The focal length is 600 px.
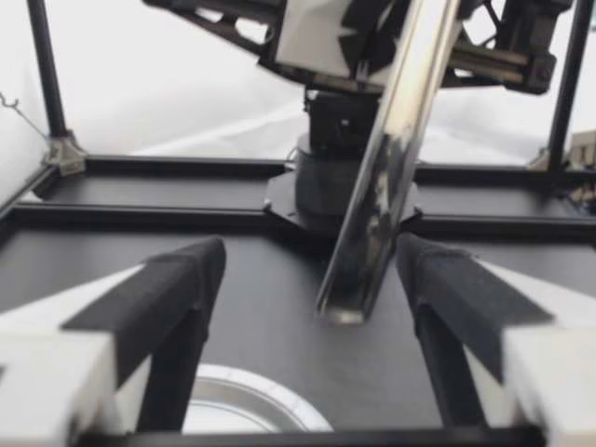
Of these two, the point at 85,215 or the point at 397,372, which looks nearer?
the point at 397,372

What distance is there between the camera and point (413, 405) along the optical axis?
0.472 m

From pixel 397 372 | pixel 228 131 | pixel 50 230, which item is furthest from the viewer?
pixel 228 131

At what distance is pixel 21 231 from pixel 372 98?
0.451 m

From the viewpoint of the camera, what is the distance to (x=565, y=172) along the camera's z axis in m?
0.847

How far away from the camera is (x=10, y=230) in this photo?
0.724m

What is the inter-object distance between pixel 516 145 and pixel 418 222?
1.043ft

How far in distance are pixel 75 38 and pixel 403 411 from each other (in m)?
0.728

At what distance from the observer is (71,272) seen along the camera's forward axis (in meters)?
0.641

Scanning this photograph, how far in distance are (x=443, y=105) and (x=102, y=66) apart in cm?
55.5

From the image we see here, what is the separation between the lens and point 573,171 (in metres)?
0.847

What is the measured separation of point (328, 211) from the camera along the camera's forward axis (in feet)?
2.326

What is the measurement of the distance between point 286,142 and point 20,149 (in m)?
0.411

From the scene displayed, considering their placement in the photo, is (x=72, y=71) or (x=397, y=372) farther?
(x=72, y=71)

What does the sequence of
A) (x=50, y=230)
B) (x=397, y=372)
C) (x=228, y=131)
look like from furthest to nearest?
(x=228, y=131) → (x=50, y=230) → (x=397, y=372)

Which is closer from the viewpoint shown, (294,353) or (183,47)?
(294,353)

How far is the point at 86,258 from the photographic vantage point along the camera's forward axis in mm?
667

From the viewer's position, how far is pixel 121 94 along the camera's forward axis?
0.944 m

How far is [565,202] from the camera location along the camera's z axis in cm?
79.8

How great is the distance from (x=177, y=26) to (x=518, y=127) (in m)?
0.556

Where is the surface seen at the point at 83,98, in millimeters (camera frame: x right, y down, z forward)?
(-362, -190, 922)

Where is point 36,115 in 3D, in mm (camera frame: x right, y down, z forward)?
(-404, -151, 857)

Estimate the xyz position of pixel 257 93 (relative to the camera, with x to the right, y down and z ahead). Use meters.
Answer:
(-0.101, -0.217, 1.016)
